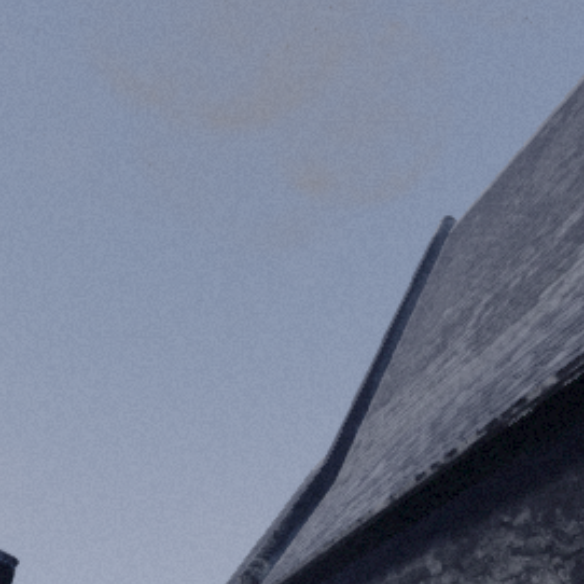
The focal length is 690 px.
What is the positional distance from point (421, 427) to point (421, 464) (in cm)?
117

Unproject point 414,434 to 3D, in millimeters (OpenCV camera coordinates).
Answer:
(1067, 1287, 6013)

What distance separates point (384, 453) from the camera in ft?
21.7

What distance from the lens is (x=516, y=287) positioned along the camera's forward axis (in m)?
6.76

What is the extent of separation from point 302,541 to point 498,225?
15.7ft

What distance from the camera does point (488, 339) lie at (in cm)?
647

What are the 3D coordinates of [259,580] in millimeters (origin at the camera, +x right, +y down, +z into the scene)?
(-342, 3119, 6949)

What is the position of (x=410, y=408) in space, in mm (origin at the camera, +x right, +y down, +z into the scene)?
(1236, 1282, 7288)

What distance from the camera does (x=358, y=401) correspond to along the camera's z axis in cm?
914

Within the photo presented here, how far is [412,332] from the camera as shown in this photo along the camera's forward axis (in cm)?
971

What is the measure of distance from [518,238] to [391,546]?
390cm

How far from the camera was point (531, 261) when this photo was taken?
688 centimetres

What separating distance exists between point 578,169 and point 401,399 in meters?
2.90

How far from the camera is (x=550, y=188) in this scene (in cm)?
804

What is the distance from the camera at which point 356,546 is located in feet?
18.0

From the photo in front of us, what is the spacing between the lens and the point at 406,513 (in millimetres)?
5017

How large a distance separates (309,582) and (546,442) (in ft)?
9.76
